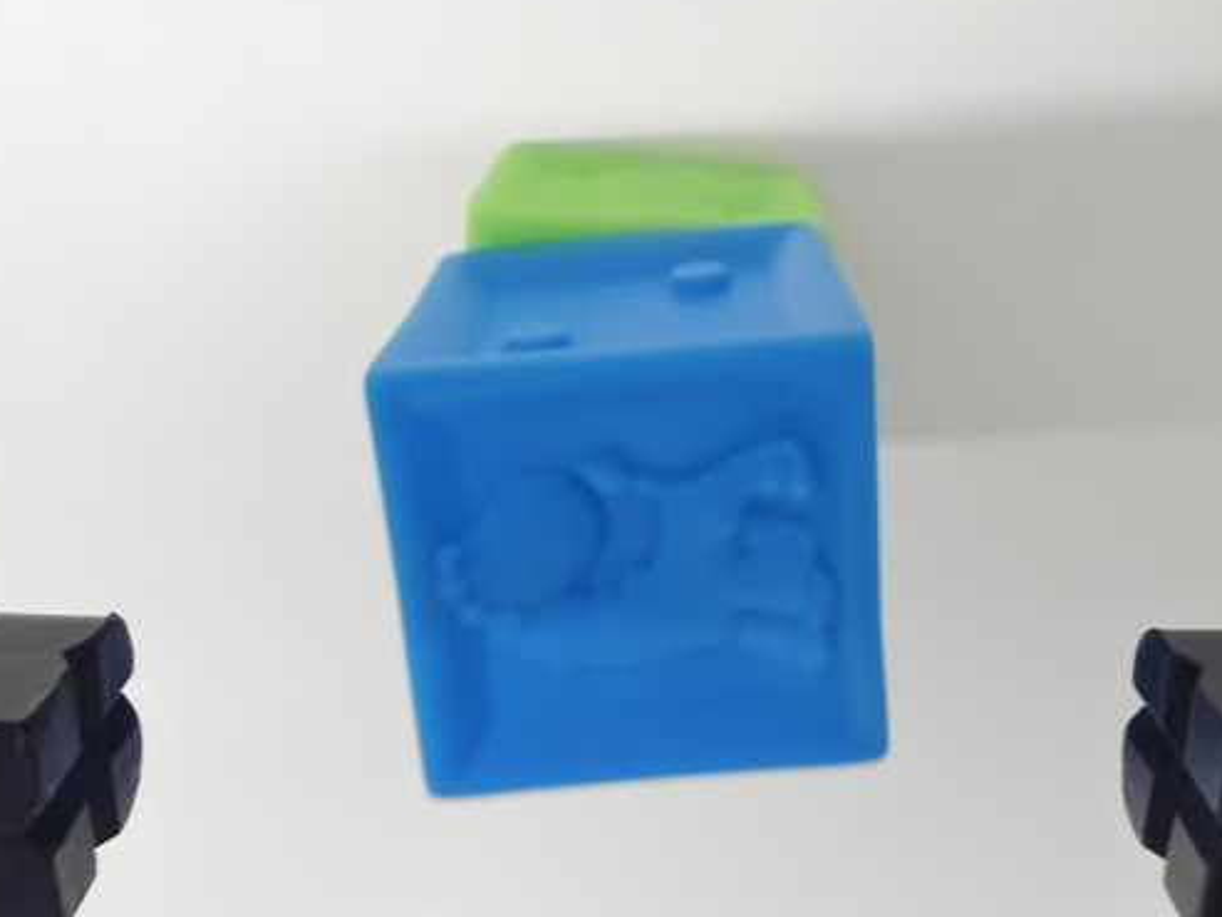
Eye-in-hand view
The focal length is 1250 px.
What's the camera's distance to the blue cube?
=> 137 millimetres
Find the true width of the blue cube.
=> 53 millimetres
